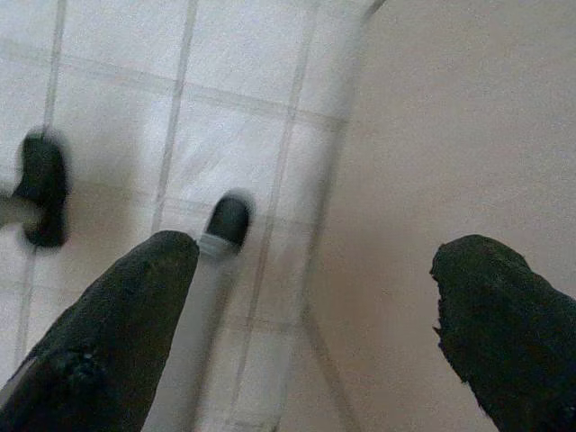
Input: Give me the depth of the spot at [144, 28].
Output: 58.0 centimetres
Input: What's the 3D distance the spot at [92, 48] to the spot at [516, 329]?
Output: 68.0 centimetres
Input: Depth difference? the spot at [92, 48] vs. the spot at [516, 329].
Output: 50.8 centimetres
